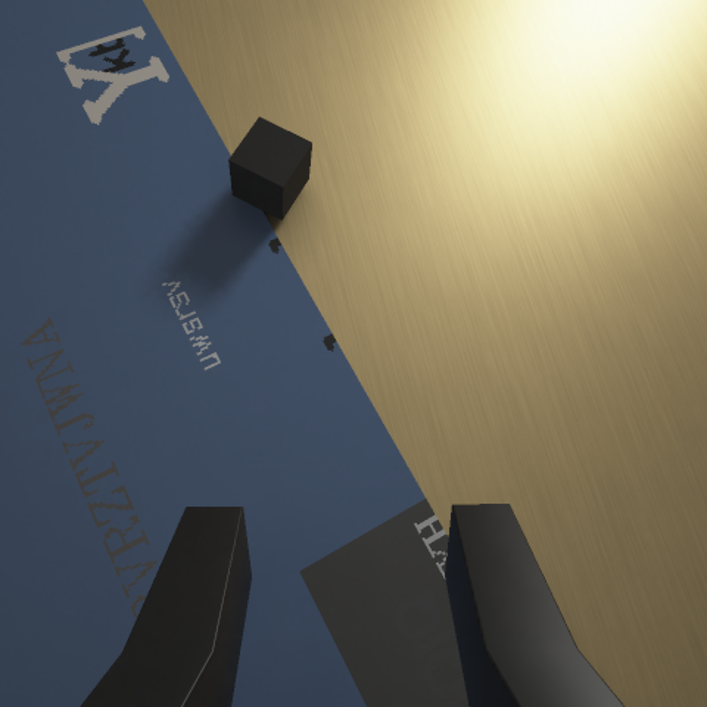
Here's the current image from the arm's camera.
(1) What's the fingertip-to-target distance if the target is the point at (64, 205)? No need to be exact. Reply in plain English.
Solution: The point at (64, 205) is 16 centimetres away.
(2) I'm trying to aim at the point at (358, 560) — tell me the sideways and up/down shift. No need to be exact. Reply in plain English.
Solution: Translate 0 centimetres to the right and 7 centimetres down.
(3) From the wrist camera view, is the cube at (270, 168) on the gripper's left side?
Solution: yes
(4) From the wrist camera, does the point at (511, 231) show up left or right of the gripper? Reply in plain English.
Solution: Hmm, right.
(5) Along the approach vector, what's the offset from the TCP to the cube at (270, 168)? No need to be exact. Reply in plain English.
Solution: The cube at (270, 168): 13 centimetres.
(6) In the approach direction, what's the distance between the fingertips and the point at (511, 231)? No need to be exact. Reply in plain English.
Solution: 15 centimetres ahead.
